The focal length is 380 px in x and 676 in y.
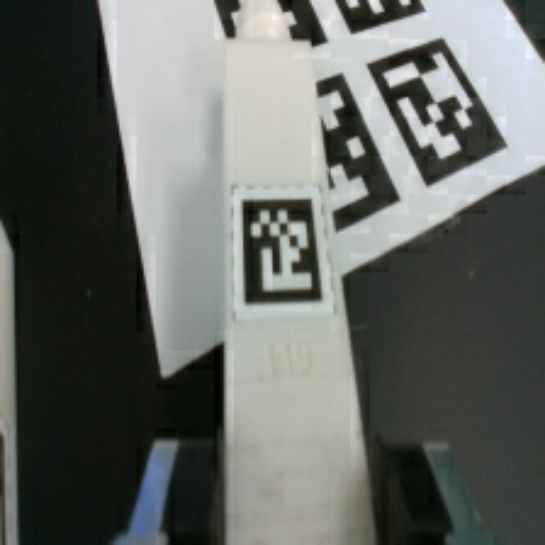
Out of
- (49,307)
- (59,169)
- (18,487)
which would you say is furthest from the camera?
(59,169)

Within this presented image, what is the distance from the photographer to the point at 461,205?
0.16 meters

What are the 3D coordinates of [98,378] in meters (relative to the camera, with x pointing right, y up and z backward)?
(-0.053, -0.018, -0.115)

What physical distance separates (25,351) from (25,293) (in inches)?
0.49

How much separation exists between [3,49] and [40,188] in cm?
5.3

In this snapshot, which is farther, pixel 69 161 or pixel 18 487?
pixel 69 161

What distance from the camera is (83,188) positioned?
13.9 centimetres

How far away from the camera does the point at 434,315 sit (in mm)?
137

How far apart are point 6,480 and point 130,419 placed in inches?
1.18

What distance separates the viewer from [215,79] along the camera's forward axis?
6.65 inches

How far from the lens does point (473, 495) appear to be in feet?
0.38

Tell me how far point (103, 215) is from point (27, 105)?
0.153 feet

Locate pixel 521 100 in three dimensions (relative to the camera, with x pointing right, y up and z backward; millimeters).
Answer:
(120, 46, -189)

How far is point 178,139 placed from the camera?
0.502 feet

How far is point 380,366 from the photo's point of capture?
127 millimetres

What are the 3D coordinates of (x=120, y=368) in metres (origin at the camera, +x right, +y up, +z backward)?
(-0.047, -0.017, -0.116)

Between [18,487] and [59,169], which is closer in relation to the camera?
[18,487]

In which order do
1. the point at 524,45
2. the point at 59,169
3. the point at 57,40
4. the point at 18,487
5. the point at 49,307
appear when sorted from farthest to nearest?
the point at 524,45 > the point at 57,40 > the point at 59,169 > the point at 49,307 > the point at 18,487

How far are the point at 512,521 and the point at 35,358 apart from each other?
0.471ft

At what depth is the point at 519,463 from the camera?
0.12m

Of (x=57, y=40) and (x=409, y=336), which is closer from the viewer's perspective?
(x=409, y=336)

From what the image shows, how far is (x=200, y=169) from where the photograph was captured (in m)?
0.15

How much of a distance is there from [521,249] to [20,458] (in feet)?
0.58
